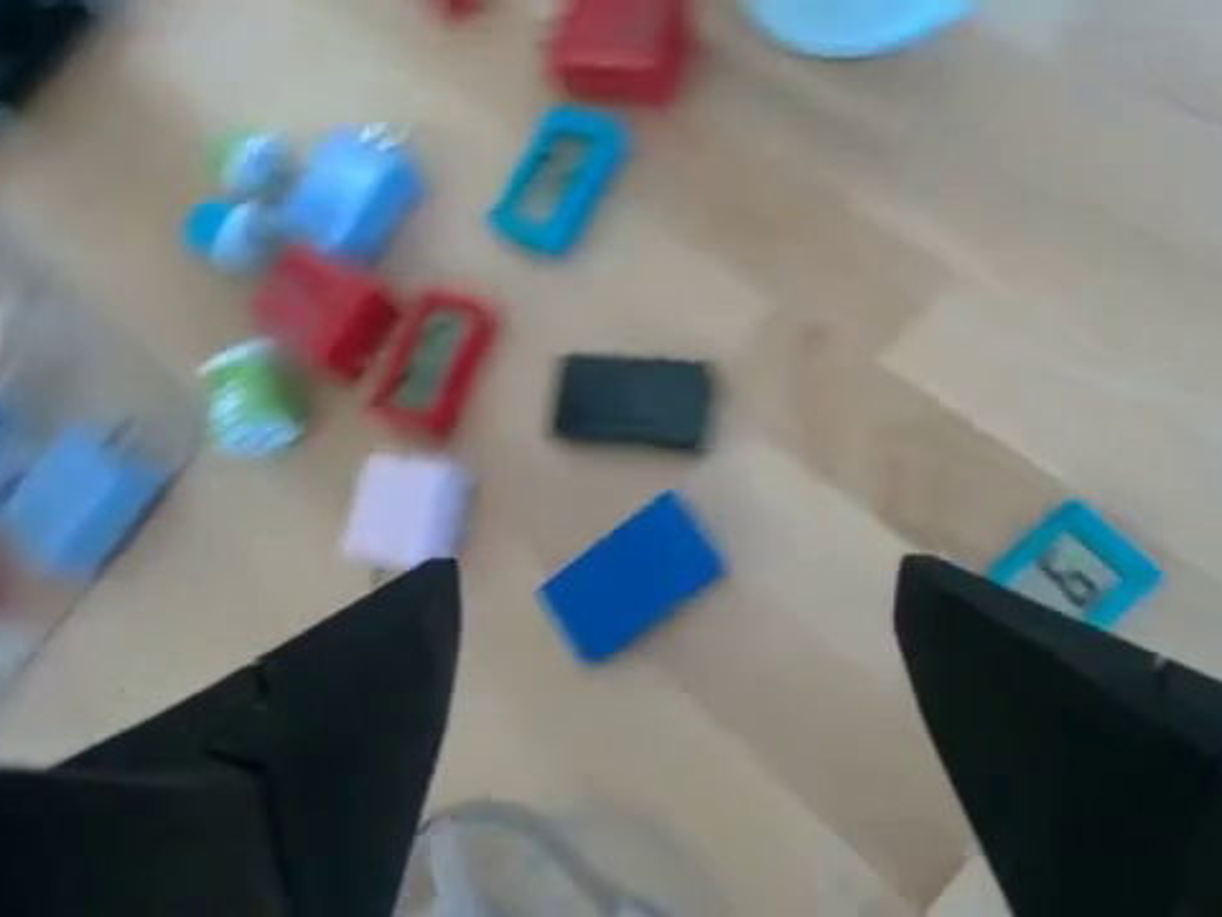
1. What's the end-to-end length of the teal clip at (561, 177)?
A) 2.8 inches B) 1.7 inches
A
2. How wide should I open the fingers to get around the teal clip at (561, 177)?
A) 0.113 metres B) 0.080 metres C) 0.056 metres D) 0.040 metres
D
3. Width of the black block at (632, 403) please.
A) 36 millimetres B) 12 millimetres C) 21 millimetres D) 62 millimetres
A
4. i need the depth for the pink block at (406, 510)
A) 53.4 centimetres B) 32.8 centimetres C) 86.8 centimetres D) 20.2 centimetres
B
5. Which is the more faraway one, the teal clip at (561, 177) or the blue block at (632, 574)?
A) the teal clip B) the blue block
A
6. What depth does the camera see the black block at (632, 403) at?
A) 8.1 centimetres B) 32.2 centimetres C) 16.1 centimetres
B
